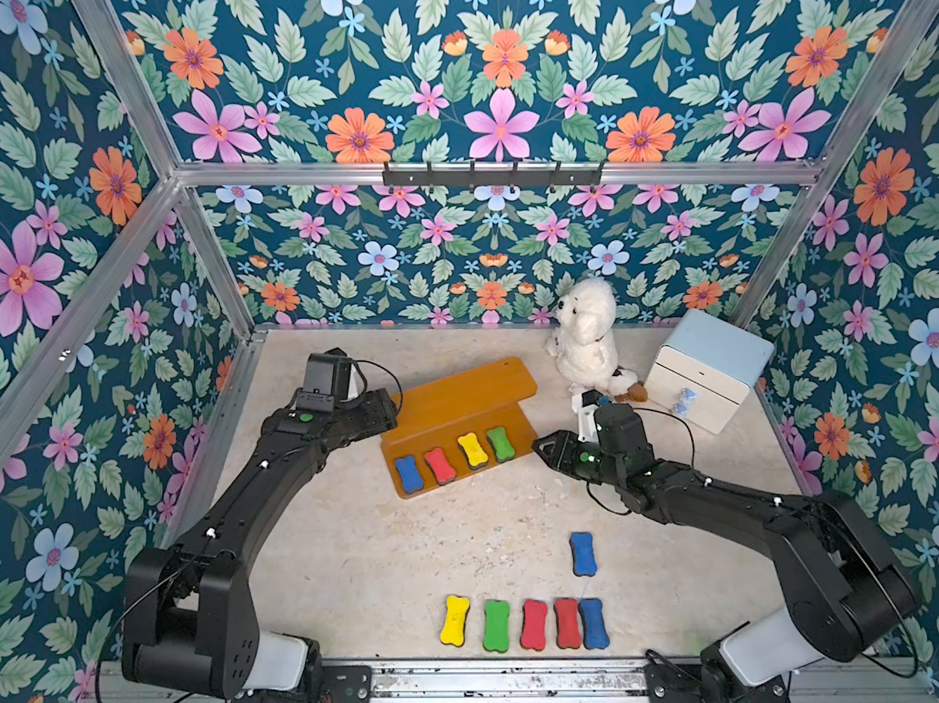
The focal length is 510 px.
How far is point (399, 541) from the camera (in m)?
0.907
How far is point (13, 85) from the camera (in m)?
0.648
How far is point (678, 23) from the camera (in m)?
0.778
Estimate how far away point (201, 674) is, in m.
0.428
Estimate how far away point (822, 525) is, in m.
0.508
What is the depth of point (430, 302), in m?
1.219
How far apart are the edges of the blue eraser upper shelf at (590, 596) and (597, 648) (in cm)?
7.4
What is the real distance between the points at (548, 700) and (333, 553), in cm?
41.4
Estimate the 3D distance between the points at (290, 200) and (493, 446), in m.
0.627
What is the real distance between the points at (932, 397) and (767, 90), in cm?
54.7
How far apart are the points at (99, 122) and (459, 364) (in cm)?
75.4
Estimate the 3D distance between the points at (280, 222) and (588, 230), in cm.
63.7
